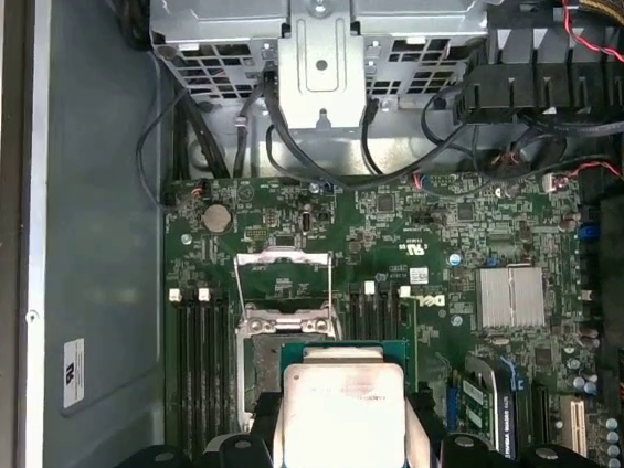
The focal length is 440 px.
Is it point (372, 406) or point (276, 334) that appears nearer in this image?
point (372, 406)

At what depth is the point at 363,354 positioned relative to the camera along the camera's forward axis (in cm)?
16.1

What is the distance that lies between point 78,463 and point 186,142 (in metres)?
0.226

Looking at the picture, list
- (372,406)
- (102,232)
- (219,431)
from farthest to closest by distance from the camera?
(219,431) → (102,232) → (372,406)

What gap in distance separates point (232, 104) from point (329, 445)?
0.886 ft

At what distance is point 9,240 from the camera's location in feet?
0.571

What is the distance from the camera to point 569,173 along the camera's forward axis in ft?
1.037

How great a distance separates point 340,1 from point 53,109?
0.527ft

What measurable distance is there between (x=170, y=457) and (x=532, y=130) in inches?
11.64

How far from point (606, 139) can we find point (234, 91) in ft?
0.860

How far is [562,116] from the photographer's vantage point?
257mm

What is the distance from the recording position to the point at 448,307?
312 millimetres

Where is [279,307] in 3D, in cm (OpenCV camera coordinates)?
(-2.3, 5.3, 31.7)

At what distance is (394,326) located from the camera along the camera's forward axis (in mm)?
307

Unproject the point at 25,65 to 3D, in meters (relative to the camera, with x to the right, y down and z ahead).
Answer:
(-0.116, -0.068, 0.180)

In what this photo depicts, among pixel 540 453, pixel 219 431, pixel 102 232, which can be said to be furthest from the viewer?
pixel 219 431

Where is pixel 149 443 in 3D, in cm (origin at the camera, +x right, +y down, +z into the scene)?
(-11.1, 14.3, 29.8)

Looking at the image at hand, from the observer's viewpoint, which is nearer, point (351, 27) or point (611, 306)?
point (351, 27)

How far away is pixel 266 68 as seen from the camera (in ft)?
0.884

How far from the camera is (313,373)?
0.503ft

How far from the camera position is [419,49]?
0.264 m

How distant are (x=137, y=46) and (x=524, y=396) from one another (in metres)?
0.354

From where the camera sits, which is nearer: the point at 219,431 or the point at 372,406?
the point at 372,406
